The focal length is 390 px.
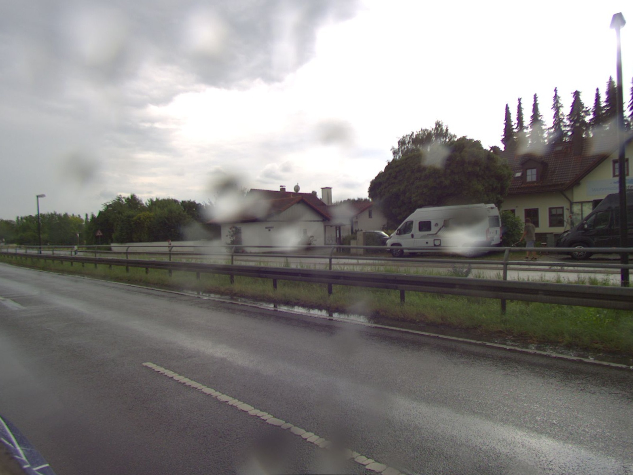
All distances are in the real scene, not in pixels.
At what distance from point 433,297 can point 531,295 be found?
2689mm

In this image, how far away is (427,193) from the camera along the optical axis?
2285cm

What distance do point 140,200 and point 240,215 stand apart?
105 ft

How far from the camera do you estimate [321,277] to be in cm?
909

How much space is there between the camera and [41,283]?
1529 cm

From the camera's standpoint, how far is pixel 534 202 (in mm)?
29262

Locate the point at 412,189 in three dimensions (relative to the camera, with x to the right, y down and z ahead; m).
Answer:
(5.88, -2.86, 23.98)

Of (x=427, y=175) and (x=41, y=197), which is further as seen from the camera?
(x=41, y=197)

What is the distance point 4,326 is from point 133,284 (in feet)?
26.2

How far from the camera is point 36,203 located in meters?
32.1

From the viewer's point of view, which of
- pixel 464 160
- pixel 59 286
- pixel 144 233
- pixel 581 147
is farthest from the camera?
pixel 144 233

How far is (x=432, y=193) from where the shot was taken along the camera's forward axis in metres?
22.9

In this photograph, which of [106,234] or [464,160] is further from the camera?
[106,234]

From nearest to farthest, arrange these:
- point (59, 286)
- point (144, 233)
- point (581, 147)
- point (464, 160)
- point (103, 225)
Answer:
point (59, 286)
point (464, 160)
point (581, 147)
point (144, 233)
point (103, 225)

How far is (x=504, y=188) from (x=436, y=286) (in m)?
20.4

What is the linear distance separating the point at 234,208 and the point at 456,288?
38111 millimetres

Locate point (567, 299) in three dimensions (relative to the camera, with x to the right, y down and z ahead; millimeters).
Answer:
(3681, 884, 5728)

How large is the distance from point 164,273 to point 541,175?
89.3 feet

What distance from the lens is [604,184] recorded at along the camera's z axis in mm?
26174

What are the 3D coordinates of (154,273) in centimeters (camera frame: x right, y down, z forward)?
(-699, 150, 1712)

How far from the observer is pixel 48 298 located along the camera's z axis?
35.8 feet

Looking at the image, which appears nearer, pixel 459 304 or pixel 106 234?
pixel 459 304

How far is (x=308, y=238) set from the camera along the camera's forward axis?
117 ft
